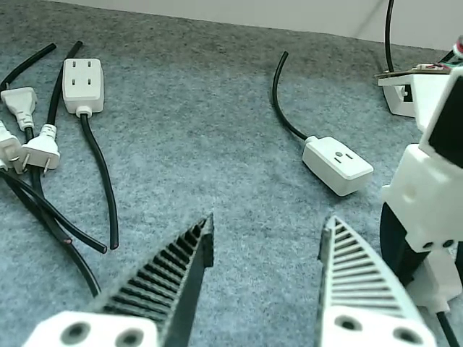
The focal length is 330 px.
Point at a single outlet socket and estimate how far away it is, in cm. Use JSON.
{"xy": [337, 165], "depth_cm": 24.0}
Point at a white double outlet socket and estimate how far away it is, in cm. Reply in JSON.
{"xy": [81, 85], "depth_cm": 26.4}
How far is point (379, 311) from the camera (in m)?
0.082
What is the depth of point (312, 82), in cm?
35.2
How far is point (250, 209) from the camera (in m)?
0.232
